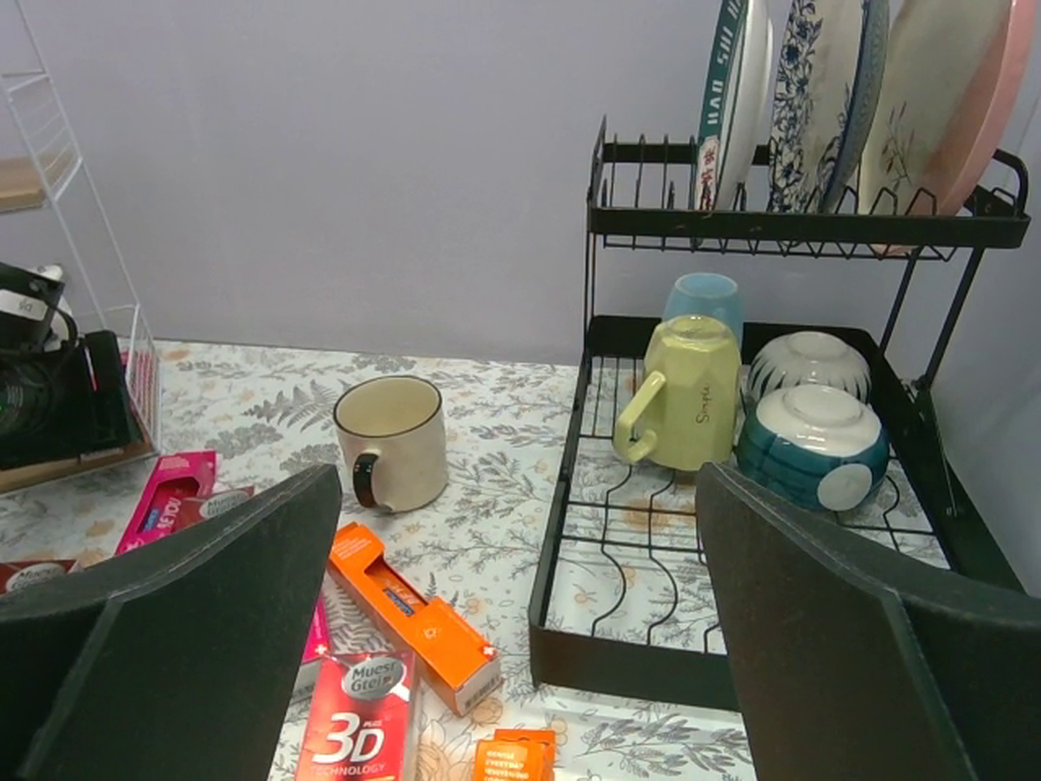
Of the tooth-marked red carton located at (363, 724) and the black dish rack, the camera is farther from the black dish rack.
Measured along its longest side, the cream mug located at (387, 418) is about 11.5 cm.
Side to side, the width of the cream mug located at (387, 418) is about 8.2 cm.
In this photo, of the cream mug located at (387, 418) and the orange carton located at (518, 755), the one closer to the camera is the orange carton.
